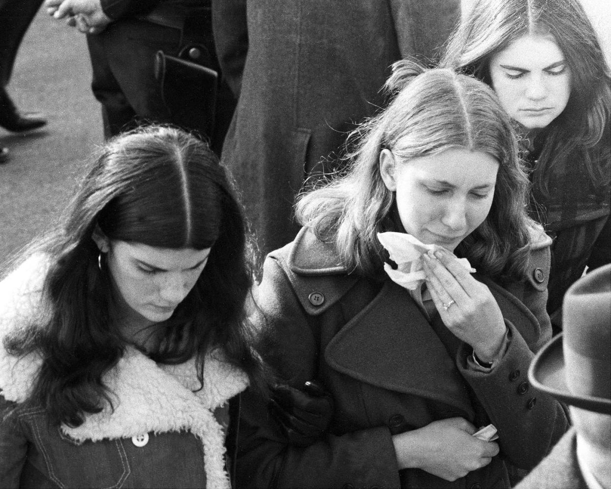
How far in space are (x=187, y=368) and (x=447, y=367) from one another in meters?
0.66

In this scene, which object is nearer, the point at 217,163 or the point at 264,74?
the point at 217,163

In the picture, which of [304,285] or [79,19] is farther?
[79,19]

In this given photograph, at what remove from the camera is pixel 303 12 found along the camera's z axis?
3.03 metres

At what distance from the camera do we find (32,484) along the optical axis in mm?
2152

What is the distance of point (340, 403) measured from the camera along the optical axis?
7.97 feet

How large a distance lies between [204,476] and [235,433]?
5.4 inches

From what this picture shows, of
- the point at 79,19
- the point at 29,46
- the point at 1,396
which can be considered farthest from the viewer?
the point at 29,46

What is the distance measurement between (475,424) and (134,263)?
0.98 meters

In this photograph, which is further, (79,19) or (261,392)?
(79,19)

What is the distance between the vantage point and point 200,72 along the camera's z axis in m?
3.74

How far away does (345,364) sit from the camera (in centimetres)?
237

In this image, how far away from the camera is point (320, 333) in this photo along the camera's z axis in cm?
242

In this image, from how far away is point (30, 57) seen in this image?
834 cm

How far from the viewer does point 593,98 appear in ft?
9.23

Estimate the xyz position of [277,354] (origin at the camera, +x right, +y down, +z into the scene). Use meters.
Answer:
(-0.07, 0.28, 2.40)

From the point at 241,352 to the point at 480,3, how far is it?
52.6 inches

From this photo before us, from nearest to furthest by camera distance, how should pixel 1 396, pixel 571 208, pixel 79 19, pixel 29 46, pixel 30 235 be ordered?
pixel 1 396
pixel 571 208
pixel 79 19
pixel 30 235
pixel 29 46

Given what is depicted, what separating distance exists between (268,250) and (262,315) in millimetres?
909

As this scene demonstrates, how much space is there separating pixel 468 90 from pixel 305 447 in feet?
3.27

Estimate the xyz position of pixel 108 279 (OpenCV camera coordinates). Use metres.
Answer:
(-0.46, 0.08, 2.23)

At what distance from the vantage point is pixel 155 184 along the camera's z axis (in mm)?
2131

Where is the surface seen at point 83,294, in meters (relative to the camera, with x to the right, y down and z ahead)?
(-0.51, 0.12, 2.19)
